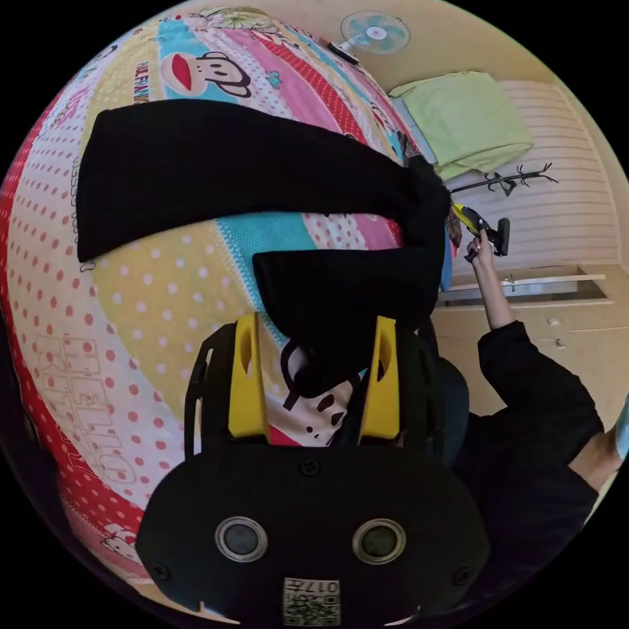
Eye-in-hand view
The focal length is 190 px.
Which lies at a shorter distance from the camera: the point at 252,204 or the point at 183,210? point at 183,210
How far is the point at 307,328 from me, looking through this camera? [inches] 7.1
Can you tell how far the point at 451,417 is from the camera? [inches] 6.2
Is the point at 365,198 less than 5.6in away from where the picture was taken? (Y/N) N
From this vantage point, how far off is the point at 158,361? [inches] 4.1
